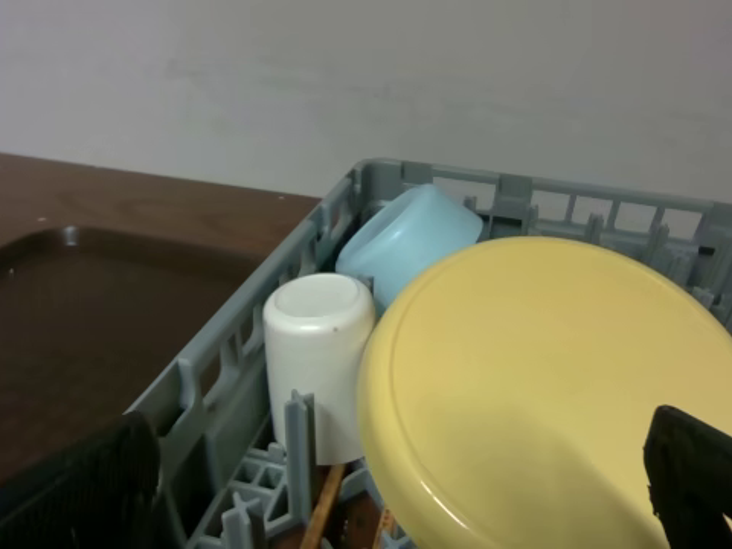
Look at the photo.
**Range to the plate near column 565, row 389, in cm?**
The camera is 20.6 centimetres from the plate near column 565, row 389.

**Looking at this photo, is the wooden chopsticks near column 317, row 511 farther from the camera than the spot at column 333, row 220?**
Nope.

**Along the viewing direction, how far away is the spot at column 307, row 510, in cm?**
Estimated at 24.9 centimetres.

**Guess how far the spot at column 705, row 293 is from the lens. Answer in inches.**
Around 16.8 inches.

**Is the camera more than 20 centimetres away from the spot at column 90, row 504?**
Nope.

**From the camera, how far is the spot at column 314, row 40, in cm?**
Somewhere near 56.2 centimetres.

